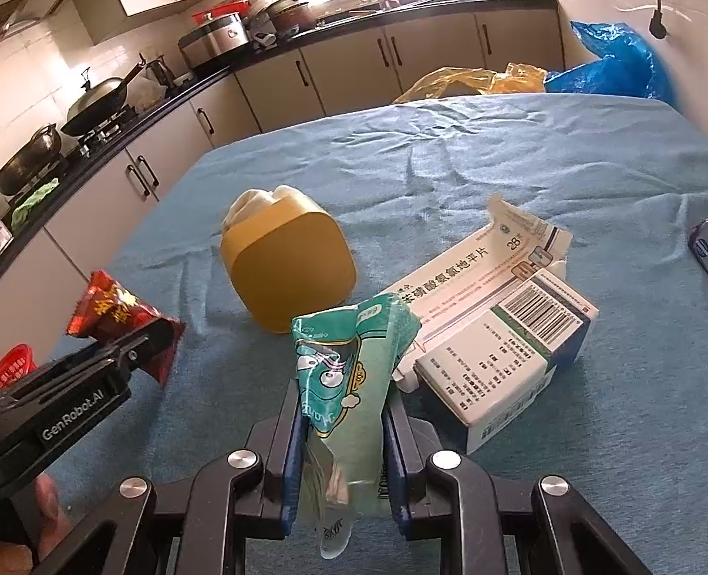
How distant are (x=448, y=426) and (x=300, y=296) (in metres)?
0.11

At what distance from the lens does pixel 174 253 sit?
31.9 cm

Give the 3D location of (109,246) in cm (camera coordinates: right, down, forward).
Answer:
(-73.6, -13.1, 90.3)

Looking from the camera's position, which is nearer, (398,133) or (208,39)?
(398,133)

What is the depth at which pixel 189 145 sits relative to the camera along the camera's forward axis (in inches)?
47.42

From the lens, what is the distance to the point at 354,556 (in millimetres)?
114

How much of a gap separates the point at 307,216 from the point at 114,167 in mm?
1075

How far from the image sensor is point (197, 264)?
29.1 cm

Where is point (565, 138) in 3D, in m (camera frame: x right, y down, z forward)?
(0.202, -0.142, 0.279)

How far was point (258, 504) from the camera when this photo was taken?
6.6 centimetres

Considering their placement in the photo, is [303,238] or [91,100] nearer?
[303,238]

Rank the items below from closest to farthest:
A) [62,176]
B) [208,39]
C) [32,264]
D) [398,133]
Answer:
1. [398,133]
2. [32,264]
3. [62,176]
4. [208,39]

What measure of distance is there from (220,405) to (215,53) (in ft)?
5.58

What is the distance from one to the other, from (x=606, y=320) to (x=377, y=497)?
0.15 metres

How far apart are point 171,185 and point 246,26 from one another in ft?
3.47

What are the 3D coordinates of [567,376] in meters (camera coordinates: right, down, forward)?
(0.099, 0.040, 0.142)

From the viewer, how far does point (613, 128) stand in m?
0.28

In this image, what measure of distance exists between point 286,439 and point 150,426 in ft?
0.50

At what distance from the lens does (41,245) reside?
26.76 inches

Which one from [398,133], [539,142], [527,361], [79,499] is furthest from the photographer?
[398,133]

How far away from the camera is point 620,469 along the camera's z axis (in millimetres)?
104

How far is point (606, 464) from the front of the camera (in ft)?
0.35

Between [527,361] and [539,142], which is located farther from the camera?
[539,142]
